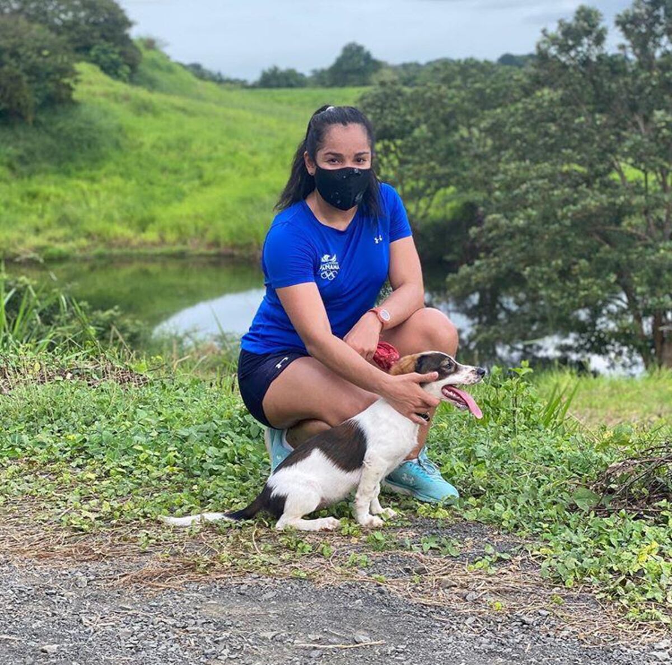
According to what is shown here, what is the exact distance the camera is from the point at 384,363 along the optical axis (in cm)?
373

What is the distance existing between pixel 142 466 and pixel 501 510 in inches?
64.0

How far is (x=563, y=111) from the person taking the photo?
1566 centimetres

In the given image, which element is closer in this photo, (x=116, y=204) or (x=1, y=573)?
(x=1, y=573)

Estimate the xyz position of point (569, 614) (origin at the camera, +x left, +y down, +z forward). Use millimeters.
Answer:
(-709, 854, 2777)

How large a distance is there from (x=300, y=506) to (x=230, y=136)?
3174cm

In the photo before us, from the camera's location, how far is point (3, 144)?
3014 cm

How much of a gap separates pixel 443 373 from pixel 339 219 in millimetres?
833

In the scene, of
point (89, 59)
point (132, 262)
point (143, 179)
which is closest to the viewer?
point (132, 262)

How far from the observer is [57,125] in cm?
3133

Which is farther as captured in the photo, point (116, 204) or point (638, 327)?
point (116, 204)

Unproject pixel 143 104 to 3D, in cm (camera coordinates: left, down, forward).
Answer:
(732, -865, 3475)

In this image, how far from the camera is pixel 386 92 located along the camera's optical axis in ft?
75.1

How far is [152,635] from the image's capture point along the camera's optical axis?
2.64m

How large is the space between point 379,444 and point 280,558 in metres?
0.57

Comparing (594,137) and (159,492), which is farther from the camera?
(594,137)

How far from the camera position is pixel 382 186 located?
3.99 metres

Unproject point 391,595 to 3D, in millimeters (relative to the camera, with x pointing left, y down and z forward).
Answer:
(-175, 826, 2881)

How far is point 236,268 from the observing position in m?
24.3

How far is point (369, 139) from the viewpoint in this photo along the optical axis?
376cm

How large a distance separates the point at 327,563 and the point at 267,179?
90.3 feet

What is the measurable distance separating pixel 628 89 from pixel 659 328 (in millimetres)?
4014

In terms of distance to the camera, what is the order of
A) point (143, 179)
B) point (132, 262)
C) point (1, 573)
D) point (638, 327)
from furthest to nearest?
point (143, 179), point (132, 262), point (638, 327), point (1, 573)
